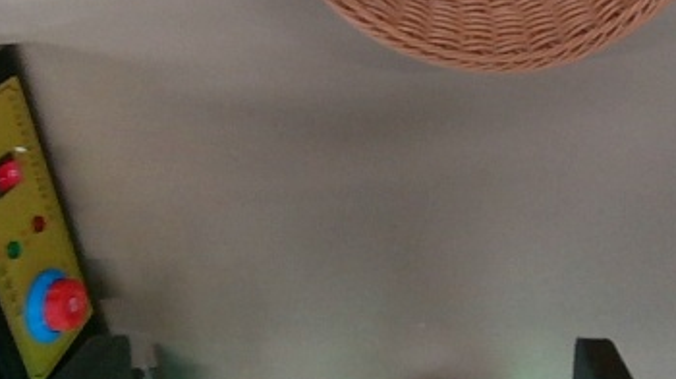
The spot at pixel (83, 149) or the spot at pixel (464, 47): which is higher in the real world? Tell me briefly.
It's the spot at pixel (464, 47).
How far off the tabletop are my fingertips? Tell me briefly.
The drop is 39.7 centimeters.
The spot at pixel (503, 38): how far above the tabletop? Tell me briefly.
It's 3.9 centimeters up.
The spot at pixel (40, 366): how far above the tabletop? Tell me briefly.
It's 10.1 centimeters up.
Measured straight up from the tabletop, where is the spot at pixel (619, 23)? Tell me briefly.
Its height is 5.5 centimeters.
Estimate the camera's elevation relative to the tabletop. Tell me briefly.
The camera is at 52.3 centimeters.
